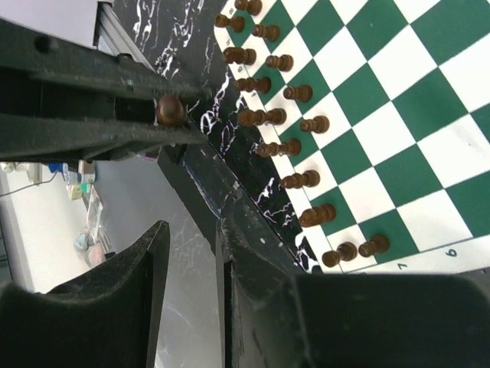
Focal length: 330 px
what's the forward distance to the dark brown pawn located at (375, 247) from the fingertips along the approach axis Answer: roughly 4.8 cm
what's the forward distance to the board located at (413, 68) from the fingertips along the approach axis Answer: roughly 12.8 cm
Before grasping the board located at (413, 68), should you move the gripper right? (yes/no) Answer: yes
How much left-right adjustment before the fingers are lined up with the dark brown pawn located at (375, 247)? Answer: right by 14.2 cm
